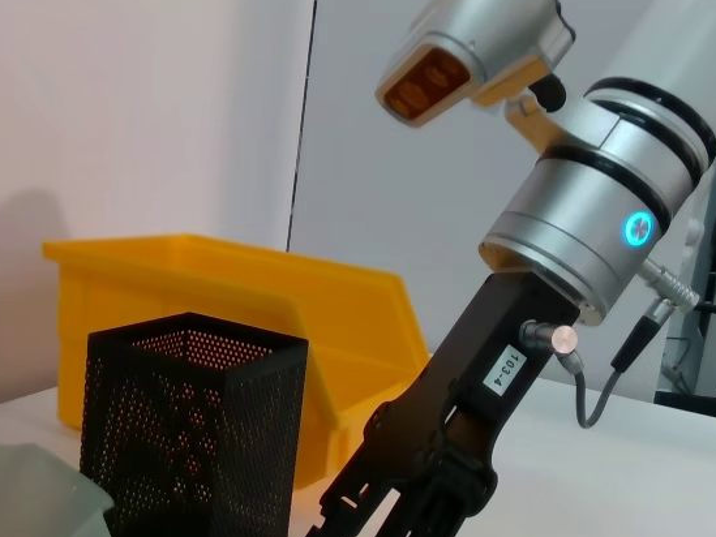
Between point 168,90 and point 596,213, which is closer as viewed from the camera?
point 596,213

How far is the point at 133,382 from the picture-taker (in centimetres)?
32.3

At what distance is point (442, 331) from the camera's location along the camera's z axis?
81.7cm

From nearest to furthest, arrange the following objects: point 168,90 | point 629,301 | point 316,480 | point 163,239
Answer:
point 316,480
point 163,239
point 168,90
point 629,301

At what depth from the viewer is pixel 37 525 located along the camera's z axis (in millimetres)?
316

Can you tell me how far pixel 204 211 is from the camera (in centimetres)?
73.3

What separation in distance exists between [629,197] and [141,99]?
44.4 centimetres

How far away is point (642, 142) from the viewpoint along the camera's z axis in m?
0.303

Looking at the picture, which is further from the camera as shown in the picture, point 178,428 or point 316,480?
point 316,480

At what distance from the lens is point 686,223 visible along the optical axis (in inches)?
29.13

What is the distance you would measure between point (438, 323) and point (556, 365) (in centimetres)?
12.2

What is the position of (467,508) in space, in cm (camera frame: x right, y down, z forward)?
(4.0, 8.9, 29.2)

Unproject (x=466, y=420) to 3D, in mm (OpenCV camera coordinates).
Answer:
(41, 57, 299)

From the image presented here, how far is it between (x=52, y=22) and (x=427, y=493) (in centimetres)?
42.6

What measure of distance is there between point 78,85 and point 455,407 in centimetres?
40.9

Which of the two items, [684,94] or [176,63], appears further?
[176,63]

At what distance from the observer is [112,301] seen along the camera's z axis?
46.4cm

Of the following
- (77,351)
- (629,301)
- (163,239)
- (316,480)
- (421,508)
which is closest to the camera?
(421,508)

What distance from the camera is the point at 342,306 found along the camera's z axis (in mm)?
533

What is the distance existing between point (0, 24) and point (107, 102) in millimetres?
105

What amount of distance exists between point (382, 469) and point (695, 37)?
0.663ft

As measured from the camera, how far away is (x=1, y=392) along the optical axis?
56.0 cm

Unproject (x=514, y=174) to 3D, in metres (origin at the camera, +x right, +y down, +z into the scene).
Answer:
(0.151, -0.091, 0.775)
